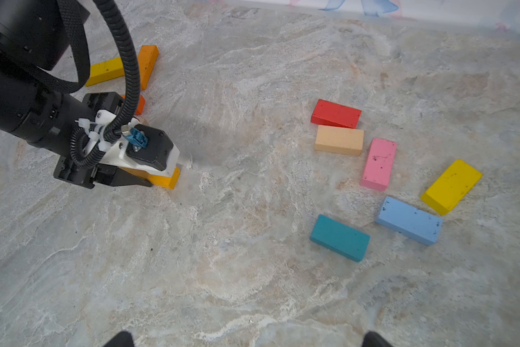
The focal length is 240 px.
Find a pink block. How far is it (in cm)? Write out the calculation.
Position in the image: (378, 163)
Opposite edges: (373, 188), (385, 139)
Apparent size = sqrt((385 - 373)^2 + (188 - 139)^2) = 50 px
True size ≈ 6.5 cm
Distance from the camera = focal length * true size / apparent size = 240 * 6.5 / 50 = 31.2 cm
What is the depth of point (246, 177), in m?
0.335
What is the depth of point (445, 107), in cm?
33.0
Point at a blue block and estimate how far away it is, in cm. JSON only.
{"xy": [409, 220], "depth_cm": 27.2}
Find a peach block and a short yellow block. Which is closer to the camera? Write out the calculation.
Peach block: at (339, 140), depth ≈ 32.0 cm
Short yellow block: at (450, 186), depth ≈ 27.7 cm
Comparison: 27.7 < 32.0
Closer to the camera: short yellow block
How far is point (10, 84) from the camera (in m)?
0.197
